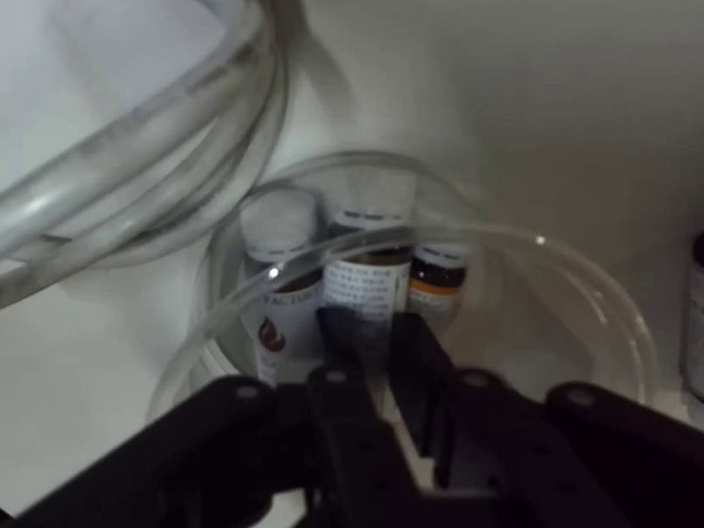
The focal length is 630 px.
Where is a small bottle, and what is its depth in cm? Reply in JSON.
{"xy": [437, 282], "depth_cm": 16.7}
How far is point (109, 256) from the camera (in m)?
0.179
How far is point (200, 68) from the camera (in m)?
0.105
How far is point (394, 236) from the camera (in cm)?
16.1
